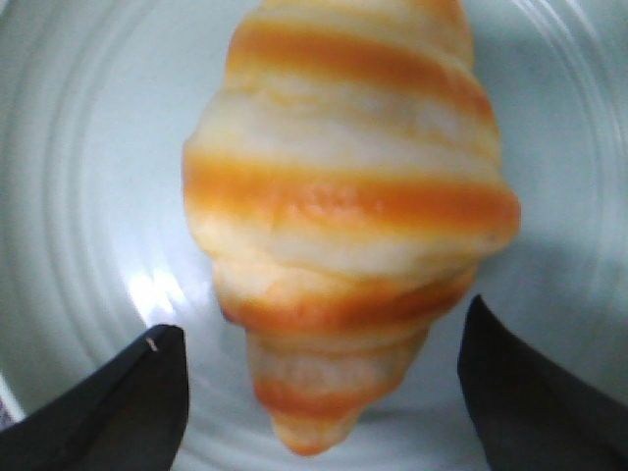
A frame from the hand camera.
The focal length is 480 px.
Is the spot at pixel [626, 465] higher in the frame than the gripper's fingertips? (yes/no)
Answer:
No
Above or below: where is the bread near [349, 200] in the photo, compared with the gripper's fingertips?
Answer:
Above
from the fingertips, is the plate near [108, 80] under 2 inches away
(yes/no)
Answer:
No
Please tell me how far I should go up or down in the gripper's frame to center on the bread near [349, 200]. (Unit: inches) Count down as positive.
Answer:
-1.6
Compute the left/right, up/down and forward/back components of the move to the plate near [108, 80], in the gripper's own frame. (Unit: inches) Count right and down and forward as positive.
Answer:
-2.5, -2.4, 2.1
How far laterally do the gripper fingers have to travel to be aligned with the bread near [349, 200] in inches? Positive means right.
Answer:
0.2
